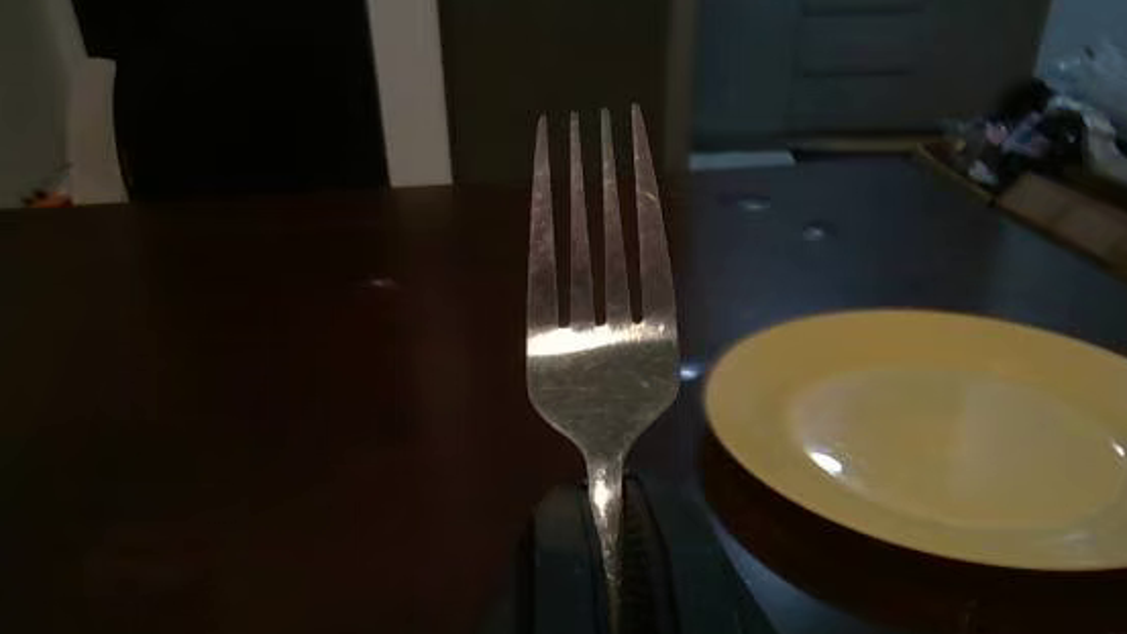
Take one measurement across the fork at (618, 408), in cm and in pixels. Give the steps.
Actual size ≈ 1.8 cm
Opposite edges: (537, 408), (665, 408)
Apparent size = 665 − 537 = 128 px
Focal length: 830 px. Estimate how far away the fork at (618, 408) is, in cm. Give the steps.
Distance = focal length × actual size / apparent size = 830 × 1.8 / 128 = 11.7 cm
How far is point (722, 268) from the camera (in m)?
0.56
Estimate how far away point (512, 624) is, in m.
0.08
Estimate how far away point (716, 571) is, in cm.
8.5
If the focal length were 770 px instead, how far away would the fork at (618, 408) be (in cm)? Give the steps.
Distance = focal length × actual size / apparent size = 770 × 1.8 / 128 = 10.8 cm
